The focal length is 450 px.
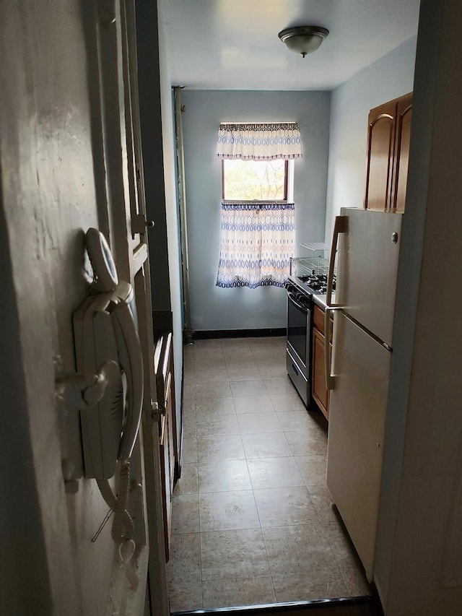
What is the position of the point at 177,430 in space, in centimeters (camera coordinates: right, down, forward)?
(-32, 72, 265)

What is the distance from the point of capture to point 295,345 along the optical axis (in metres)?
3.70

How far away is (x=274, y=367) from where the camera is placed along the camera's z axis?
168 inches

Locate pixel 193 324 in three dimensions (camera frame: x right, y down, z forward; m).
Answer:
(-0.42, 0.19, 5.03)

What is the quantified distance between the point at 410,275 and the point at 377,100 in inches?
99.0

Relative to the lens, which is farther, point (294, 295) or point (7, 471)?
point (294, 295)

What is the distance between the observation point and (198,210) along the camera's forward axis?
470 cm

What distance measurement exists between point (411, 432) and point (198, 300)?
3.58 m

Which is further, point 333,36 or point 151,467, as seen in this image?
point 333,36

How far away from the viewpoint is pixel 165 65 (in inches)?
106

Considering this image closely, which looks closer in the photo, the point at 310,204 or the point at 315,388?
the point at 315,388

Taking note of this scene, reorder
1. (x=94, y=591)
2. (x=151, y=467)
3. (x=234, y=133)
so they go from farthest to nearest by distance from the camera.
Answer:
(x=234, y=133), (x=151, y=467), (x=94, y=591)

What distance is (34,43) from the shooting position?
0.43m

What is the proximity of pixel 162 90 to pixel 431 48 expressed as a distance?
142 centimetres

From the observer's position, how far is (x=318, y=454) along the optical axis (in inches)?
113

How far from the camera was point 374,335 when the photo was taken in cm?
180

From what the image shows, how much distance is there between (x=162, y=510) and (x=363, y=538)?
885mm

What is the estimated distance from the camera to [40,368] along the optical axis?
1.38 ft

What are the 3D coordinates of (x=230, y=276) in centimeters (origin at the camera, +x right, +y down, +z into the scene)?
(0, -33, 482)

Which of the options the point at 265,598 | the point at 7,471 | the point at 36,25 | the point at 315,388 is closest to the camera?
the point at 7,471

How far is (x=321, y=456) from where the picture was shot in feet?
9.31

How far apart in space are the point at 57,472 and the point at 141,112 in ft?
6.51

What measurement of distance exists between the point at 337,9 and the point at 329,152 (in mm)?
2303
